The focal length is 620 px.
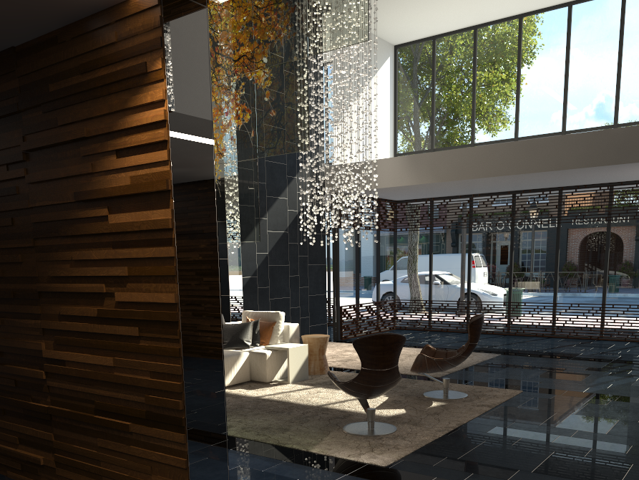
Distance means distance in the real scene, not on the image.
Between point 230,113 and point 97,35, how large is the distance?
4.16 feet

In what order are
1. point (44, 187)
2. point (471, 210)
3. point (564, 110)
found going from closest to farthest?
point (44, 187) < point (564, 110) < point (471, 210)

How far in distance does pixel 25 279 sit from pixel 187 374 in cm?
153

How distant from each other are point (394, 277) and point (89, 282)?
10.7 metres

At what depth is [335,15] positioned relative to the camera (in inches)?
164

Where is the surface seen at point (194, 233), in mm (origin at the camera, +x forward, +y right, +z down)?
(3319, -653, -26)

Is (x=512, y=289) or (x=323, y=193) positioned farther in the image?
(x=512, y=289)

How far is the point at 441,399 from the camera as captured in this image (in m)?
6.54

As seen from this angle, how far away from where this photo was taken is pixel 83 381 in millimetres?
3692

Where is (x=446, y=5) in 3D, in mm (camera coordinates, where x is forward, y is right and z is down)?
(12105, 2249, -4023)

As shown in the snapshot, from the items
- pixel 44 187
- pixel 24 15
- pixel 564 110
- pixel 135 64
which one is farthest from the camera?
pixel 564 110

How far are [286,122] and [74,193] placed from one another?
4.82ft

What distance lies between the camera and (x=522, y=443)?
16.0ft

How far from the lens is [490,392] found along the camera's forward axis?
689 centimetres

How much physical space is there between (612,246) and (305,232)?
5.51m

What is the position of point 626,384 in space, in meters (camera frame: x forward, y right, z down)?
(7.26, 3.70, 1.71)

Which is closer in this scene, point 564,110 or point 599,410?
point 599,410

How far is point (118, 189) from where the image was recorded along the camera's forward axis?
11.2 ft

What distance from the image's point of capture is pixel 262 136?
4490mm

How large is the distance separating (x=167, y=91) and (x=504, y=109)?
34.5 ft

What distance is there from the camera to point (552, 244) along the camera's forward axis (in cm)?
1198

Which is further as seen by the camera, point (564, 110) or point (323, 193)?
point (564, 110)

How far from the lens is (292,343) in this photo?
317 inches
